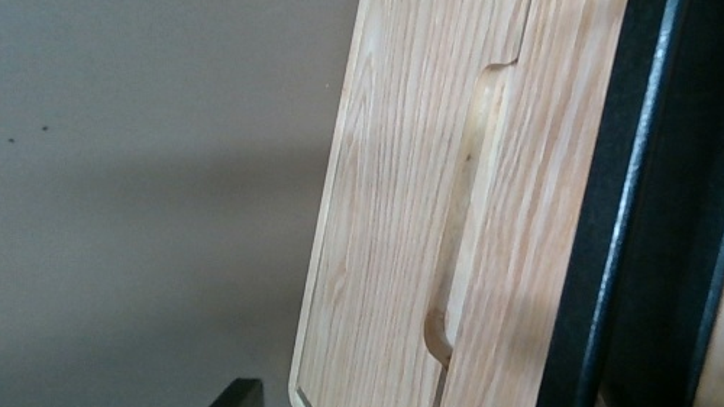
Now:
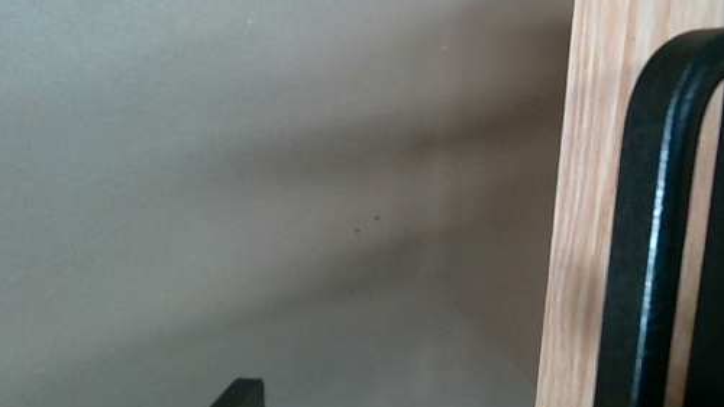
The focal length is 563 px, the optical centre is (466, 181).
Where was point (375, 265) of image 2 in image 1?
[27, 192]
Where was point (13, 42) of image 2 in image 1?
out of view
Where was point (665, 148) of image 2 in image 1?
moved
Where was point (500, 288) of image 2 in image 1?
[210, 243]
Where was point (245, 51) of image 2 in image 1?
out of view
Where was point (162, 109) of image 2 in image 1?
out of view
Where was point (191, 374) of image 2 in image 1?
out of view
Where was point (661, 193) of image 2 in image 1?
moved
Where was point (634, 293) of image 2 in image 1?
on the gripper
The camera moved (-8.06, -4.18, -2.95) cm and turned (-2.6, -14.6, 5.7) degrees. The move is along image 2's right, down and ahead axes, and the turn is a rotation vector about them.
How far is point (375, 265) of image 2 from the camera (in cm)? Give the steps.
Match in image 1: (27, 192)
Lens distortion: small
Corrected for the turn = (27, 192) rotated by (2.6, 14.6, -5.7) degrees = (225, 197)
Disparity in x = 225 − 375 = -150 px
Pixels from centre = 225 − 466 = -241 px
Depth = (focal length × move right − pixels from centre × move ahead) / disparity = (563 × (-8.06) − (-241) × (-2.95)) / (-150) = (-4537.78 − 710.95) / (-150) = -5248.73 / (-150) = 35.0 cm
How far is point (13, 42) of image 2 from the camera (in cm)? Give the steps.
Match in image 1: out of view, so can't triangulate
Depth by eye ≈ 25.4 cm
